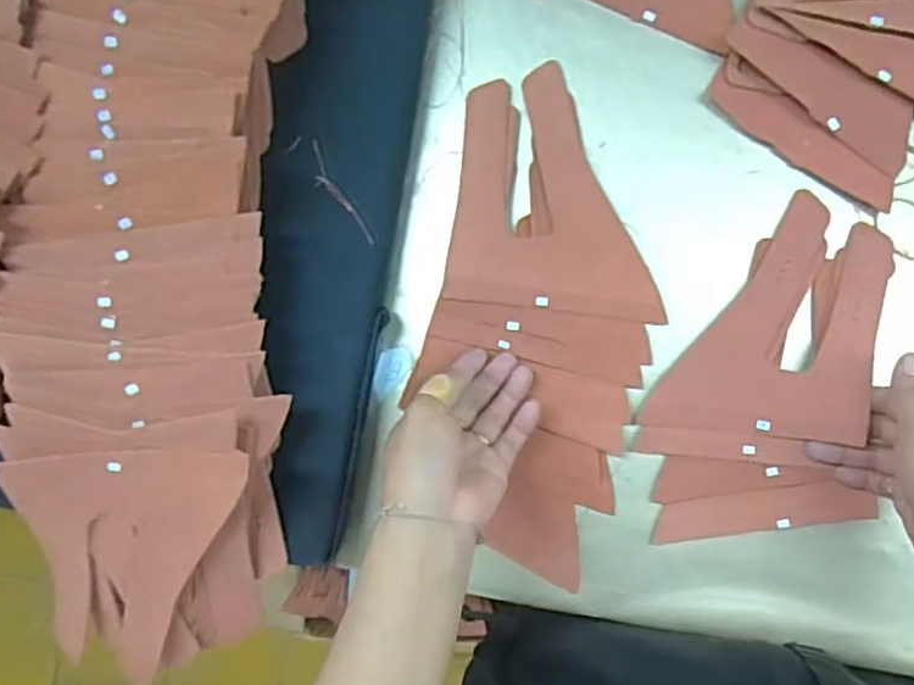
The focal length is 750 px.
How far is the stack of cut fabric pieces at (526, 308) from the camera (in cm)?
51.8
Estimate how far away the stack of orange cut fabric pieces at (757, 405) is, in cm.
50.6
